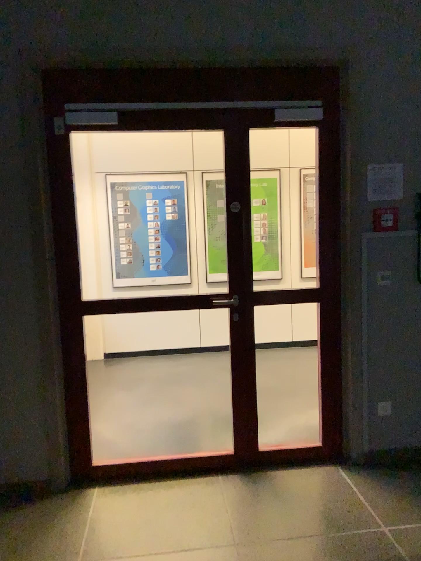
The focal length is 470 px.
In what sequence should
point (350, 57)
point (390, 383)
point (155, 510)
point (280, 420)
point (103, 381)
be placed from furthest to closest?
1. point (103, 381)
2. point (280, 420)
3. point (390, 383)
4. point (350, 57)
5. point (155, 510)

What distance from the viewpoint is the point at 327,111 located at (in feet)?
8.90

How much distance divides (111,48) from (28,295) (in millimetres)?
1443

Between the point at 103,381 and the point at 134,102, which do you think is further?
the point at 103,381

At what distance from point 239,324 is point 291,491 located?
976mm

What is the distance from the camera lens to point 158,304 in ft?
9.10

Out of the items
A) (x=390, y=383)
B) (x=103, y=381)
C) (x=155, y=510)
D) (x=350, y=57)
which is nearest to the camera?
(x=155, y=510)

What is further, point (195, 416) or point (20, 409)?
point (195, 416)

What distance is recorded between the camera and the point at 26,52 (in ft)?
8.16

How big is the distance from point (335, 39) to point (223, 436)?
2661 mm

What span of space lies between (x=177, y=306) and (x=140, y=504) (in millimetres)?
1103

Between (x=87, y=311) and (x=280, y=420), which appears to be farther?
(x=280, y=420)

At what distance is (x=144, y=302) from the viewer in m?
2.77

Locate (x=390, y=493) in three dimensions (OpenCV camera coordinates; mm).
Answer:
(982, 1190, 2531)

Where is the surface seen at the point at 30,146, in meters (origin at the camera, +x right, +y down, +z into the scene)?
(-0.99, -0.70, 2.57)

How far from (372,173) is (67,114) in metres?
1.77

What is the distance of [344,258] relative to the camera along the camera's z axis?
277 cm

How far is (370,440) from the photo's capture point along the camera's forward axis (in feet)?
9.53

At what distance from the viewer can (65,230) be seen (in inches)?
104

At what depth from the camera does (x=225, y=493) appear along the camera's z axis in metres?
2.61

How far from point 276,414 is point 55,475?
5.70 ft

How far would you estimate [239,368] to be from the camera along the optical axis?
2.82 meters

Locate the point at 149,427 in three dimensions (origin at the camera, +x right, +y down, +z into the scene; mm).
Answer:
(-451, 1143, 3475)
